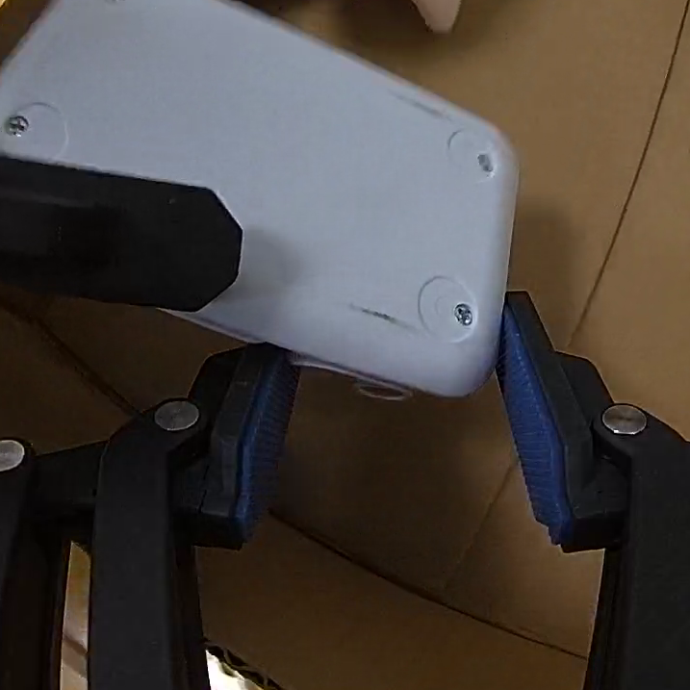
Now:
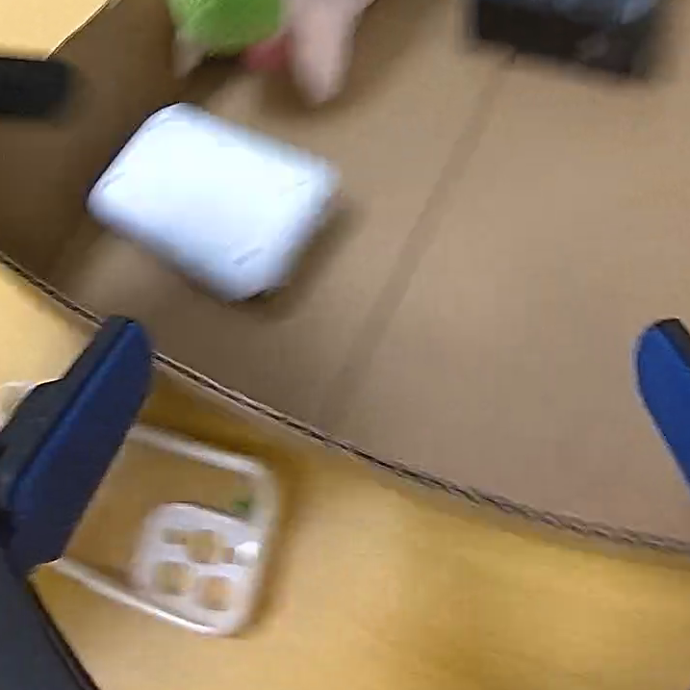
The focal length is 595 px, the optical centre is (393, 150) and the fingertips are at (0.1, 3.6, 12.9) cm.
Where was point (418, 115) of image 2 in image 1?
[585, 55]
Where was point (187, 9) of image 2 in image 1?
out of view
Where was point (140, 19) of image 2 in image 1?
out of view
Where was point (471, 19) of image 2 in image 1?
out of view
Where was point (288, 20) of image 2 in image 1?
out of view
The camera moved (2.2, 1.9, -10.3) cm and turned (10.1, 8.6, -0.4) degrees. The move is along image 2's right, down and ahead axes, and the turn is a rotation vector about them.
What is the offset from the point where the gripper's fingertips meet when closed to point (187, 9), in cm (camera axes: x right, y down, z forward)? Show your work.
In image 1: out of view, so can't triangulate
Estimated depth: about 26.3 cm
Right of the camera: about -9.7 cm
Down from the camera: about -6.7 cm
From the fingertips = (right, down, depth) - fingertips = (-9.7, -6.7, 26.3) - (0.1, 3.6, 12.9) = (-9.8, -10.3, 13.4) cm
Between the fingers? no
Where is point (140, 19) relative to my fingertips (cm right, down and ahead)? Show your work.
In image 1: out of view, so can't triangulate
Estimated depth: about 29.1 cm
Right of the camera: about -13.5 cm
Down from the camera: about -6.9 cm
From the fingertips = (right, down, depth) - fingertips = (-13.5, -6.9, 29.1) - (0.1, 3.6, 12.9) = (-13.6, -10.5, 16.2) cm
Between the fingers? no
